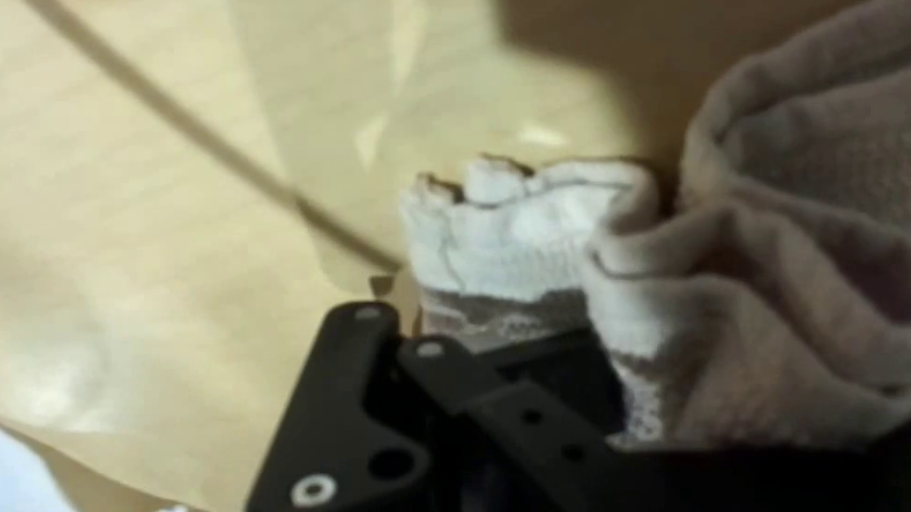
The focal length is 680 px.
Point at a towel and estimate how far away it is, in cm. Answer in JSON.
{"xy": [893, 193], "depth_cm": 12.1}
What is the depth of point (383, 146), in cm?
13.0
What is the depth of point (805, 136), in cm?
11.8
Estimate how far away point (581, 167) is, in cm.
12.7
